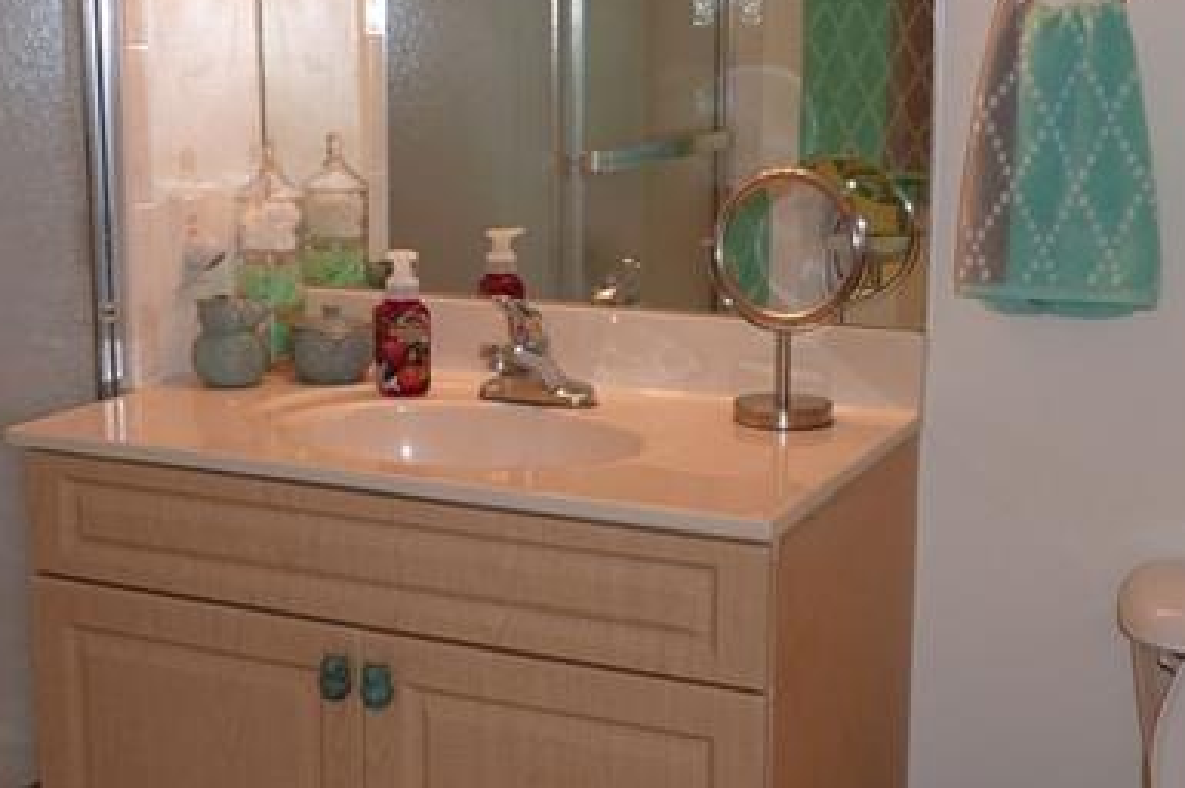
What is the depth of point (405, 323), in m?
2.247
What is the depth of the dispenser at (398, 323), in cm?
228.2
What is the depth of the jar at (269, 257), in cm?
243.2
